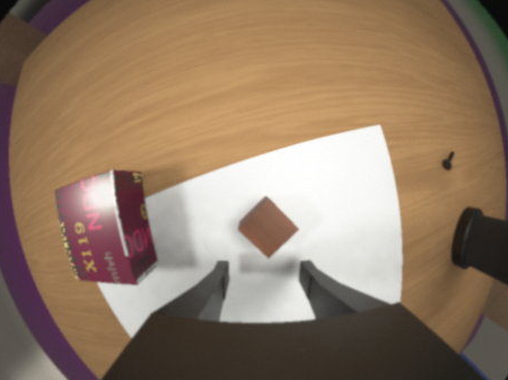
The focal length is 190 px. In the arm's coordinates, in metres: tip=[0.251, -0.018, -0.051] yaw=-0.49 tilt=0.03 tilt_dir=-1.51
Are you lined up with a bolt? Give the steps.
Bolt: at (447, 162)
Spot straight below the gripper: (263, 263)
Error right in the image ≈ 0.210 m
Error up in the image ≈ 0.096 m
Image right, in the arm's axes = (cos(yaw), sin(yaw)) = (cos(-0.49), sin(-0.49)) = (0.882, -0.471)
Image up, in the arm's axes = (-sin(yaw), cos(yaw)) = (0.471, 0.882)
Move = error right · image right + error up · image up = 0.210 · (0.882, -0.471) + 0.096 · (0.471, 0.882) = (0.230, -0.014) m
Target = tip + move = (0.251, -0.018) + (0.230, -0.014) = (0.481, -0.032) m
Length of the move = √(0.230² + (-0.014)²) = 0.230 m
Lined up (within 0.02 m)? 0.230 ≥ 0.02, so no
